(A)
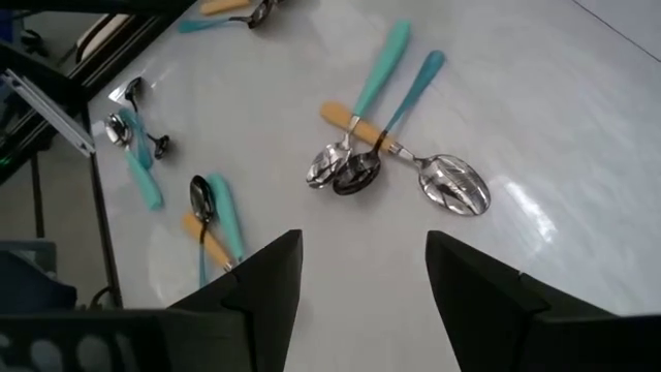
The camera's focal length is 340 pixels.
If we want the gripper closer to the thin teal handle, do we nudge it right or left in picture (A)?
left

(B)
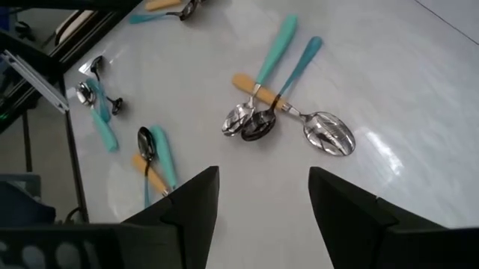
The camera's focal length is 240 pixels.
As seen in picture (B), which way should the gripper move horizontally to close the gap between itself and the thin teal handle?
left

